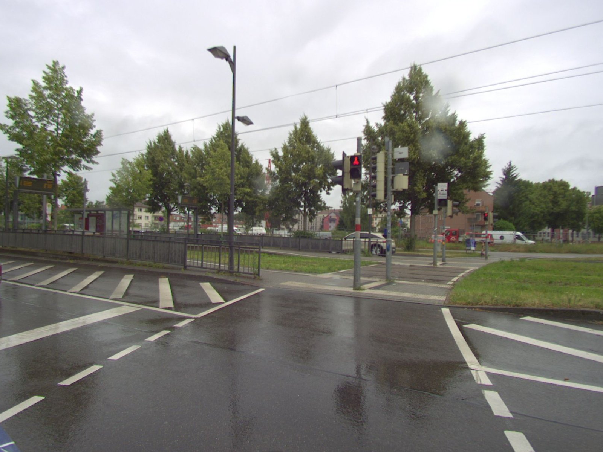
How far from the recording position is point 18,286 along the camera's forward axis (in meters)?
8.85

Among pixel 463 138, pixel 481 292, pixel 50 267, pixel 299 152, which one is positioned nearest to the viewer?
pixel 481 292

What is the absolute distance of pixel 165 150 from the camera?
45.3 meters

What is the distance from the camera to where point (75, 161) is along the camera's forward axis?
15.5 metres

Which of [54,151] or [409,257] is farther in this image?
[409,257]

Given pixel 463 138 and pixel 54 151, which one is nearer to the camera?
pixel 54 151

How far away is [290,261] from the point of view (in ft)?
59.3

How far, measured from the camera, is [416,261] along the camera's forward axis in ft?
65.7

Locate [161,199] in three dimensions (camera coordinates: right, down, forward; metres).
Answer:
(-18.35, -3.37, 48.03)

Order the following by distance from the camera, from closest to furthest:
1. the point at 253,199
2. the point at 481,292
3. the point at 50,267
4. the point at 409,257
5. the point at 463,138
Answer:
the point at 481,292 → the point at 50,267 → the point at 409,257 → the point at 463,138 → the point at 253,199

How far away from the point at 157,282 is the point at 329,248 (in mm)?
13949

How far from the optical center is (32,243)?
635 inches

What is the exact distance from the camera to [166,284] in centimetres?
940

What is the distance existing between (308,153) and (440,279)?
24.0 meters

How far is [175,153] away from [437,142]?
102 feet

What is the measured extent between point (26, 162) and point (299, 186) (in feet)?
78.2

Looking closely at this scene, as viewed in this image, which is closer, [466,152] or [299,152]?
[466,152]

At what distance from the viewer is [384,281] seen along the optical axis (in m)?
11.0

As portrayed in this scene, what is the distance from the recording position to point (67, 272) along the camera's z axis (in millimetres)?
11803

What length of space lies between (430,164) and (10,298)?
94.1 feet

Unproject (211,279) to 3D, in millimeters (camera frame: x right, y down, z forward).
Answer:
(-2379, 1386, 9847)

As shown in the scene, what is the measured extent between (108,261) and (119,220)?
20.3 metres

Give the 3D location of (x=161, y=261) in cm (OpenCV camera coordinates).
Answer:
(-455, 112, 1188)
